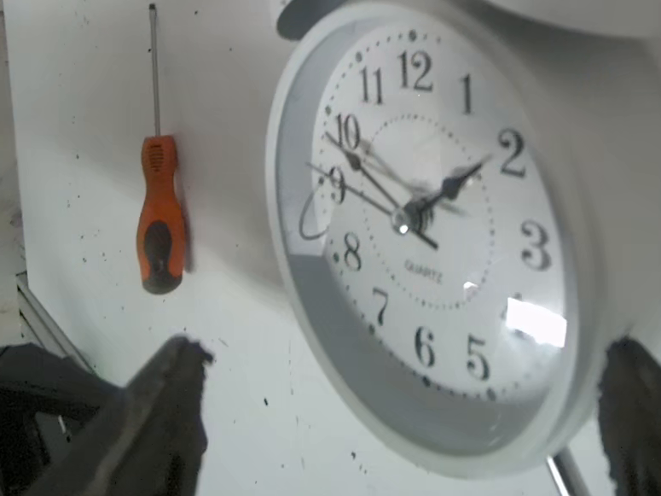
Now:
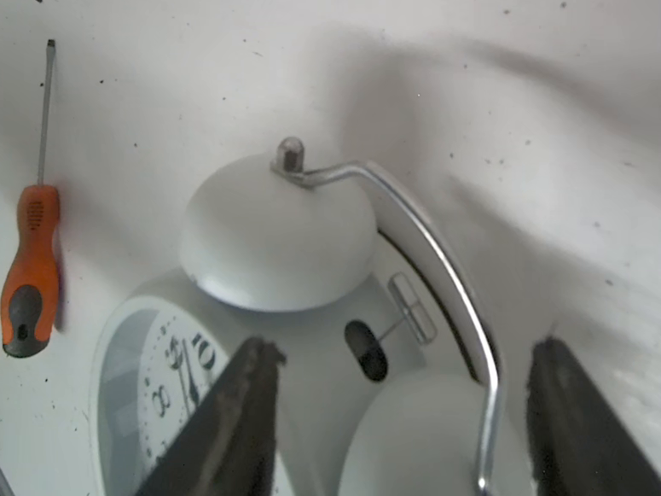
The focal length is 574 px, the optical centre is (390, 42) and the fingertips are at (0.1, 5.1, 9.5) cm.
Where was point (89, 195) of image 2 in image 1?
[201, 143]
